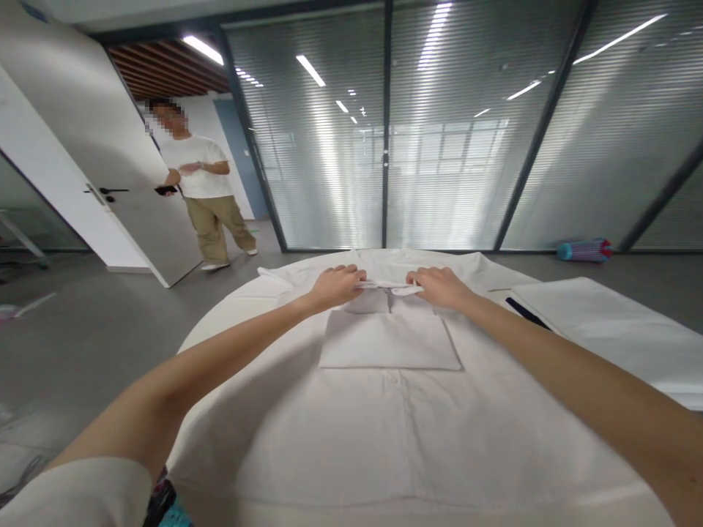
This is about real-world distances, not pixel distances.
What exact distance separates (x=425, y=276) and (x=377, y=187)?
4.85m

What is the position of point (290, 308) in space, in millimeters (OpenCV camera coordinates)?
(-91, 90, 347)

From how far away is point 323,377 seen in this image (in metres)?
0.35

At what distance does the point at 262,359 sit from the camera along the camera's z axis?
38.6 cm

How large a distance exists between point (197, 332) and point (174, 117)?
2005 mm

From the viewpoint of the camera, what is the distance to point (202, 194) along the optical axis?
204.1 centimetres

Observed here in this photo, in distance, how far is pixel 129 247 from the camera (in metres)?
1.99

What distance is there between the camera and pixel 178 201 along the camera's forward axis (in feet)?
9.10

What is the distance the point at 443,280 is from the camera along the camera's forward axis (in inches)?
15.43

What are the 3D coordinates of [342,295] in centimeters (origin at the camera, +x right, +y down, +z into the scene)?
(-1.6, 7.5, 40.7)

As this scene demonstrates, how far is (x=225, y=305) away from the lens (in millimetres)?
548

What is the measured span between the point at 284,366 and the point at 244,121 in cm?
227.0

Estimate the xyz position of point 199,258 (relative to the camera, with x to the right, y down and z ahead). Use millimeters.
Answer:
(-1786, -85, 2734)

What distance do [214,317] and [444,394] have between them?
0.48 meters

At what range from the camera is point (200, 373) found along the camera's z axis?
0.25 meters

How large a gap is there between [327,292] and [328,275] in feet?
0.16

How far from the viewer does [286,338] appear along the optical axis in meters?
0.42
